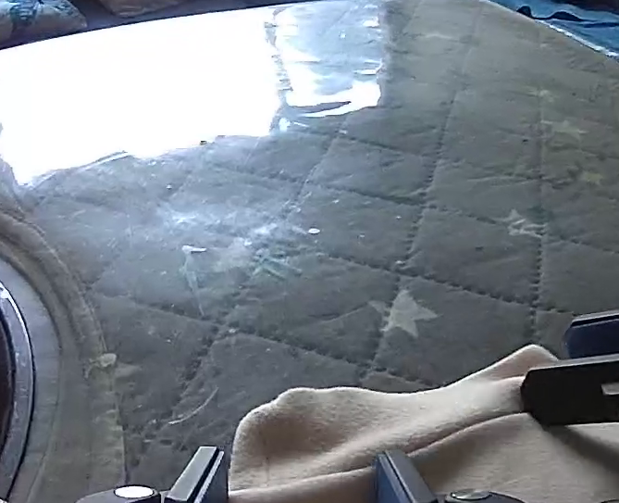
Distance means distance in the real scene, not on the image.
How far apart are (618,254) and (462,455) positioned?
0.526 feet

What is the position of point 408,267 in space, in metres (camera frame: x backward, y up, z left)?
(-0.266, -0.006, -0.039)

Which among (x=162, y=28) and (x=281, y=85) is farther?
(x=162, y=28)

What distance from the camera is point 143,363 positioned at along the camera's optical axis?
217 millimetres

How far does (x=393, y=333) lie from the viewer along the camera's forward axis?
23.5 centimetres

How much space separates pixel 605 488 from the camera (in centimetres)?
16.3

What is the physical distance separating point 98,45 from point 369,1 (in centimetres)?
25.8

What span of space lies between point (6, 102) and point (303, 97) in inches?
7.30

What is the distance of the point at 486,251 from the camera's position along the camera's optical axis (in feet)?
0.91

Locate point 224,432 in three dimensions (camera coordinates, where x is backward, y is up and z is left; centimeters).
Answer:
(-19.5, -5.2, 2.5)

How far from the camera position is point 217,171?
32.5 centimetres

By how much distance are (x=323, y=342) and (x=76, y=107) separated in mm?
240

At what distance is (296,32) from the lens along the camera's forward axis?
20.00 inches

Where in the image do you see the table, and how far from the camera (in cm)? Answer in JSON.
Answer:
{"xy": [298, 220], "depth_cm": 29.1}

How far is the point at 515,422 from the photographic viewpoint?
177 millimetres

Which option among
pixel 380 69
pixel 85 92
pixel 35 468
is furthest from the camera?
pixel 380 69

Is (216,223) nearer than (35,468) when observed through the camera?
No

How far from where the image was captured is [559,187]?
0.33 metres
